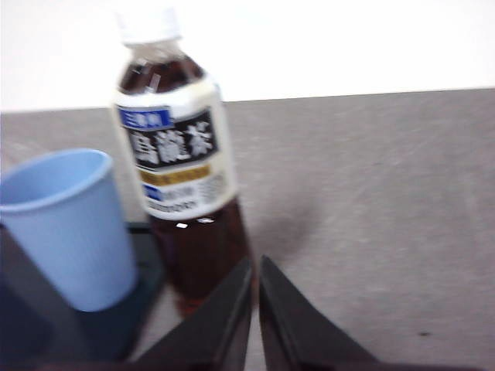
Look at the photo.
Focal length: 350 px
Input: Imagine arms parked at each side of the frame. Which arm, right or left, would need to stretch more to reach the bottle at pixel (172, 131)?
Output: Right.
Input: Scanning the photo from top to bottom, which of the white cap at pixel (148, 21) or the bottle at pixel (172, 131) would you reach first?
Output: The white cap.
Input: Gripper shoves the bottle at pixel (172, 131) sideways, camera view: which way does it go, left or right?
Output: Left.
Input: Would a line sliding down from the top of the photo reach the bottle at pixel (172, 131) before the white cap at pixel (148, 21)?
Output: No.
